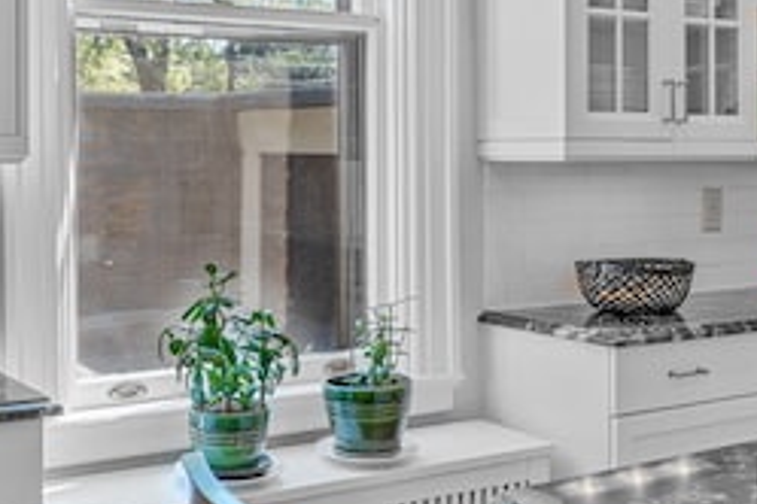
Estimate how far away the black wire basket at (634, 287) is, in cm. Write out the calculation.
Endpoints: (575, 278), (694, 278)
Actual size ~ 30.2 cm
Size in pixels = 694 - 575 = 119 px
Focal length ~ 1230 px
Depth = focal length * actual size / size in pixels = 1230 * 30.2 / 119 = 312.2 cm
